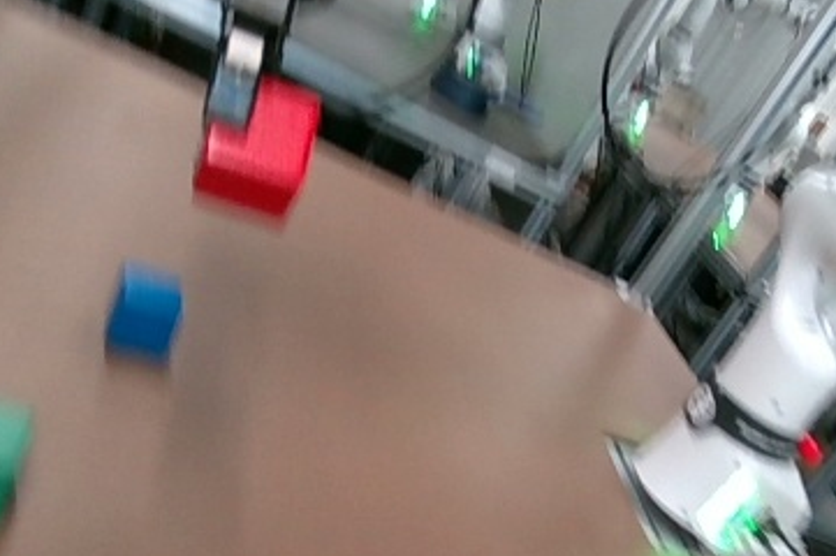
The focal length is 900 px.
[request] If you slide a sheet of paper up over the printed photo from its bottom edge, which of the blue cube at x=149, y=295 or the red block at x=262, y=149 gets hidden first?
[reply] The blue cube.
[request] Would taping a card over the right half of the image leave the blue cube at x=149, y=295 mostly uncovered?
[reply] Yes.
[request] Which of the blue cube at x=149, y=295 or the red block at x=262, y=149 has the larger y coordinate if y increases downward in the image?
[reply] The blue cube.
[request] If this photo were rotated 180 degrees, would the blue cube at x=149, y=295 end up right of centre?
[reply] Yes.
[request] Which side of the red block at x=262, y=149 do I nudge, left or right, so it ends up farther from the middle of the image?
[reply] Right.
